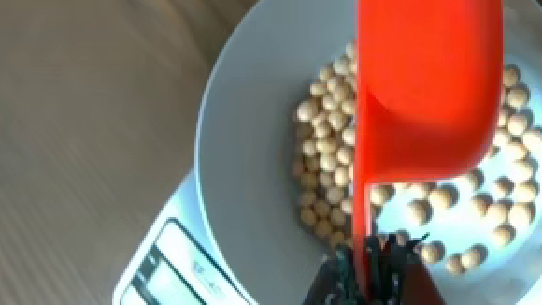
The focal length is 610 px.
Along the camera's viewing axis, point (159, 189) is 316 millimetres out.
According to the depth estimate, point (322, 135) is 213 millimetres from the camera.
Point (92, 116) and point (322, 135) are 173 millimetres apart.
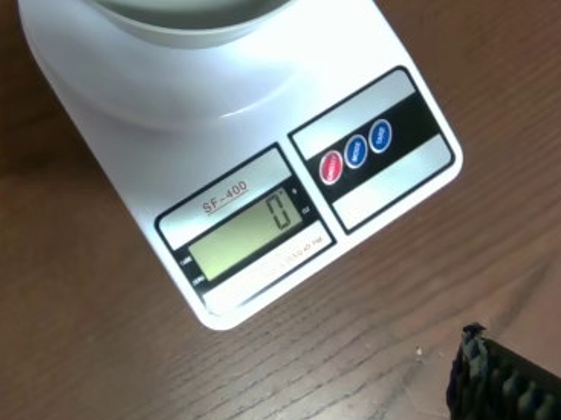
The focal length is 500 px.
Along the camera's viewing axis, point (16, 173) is 225 millimetres out.
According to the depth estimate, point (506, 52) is 279 millimetres from the camera.
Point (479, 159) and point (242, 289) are 143 millimetres apart.
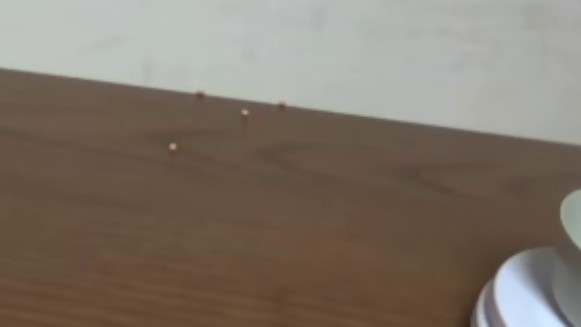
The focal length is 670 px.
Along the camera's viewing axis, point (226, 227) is 427 millimetres out.
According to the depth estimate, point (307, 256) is 416 millimetres from the camera.
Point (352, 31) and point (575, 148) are 243 millimetres apart.
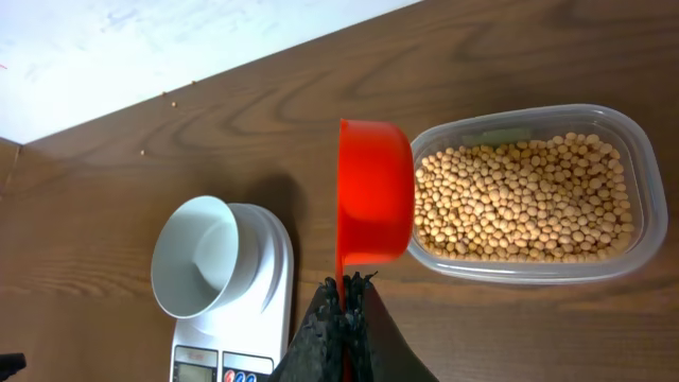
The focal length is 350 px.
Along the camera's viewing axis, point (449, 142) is 278 millimetres out.
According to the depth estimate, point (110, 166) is 628 millimetres from the camera.
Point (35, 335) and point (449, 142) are 714 millimetres apart.
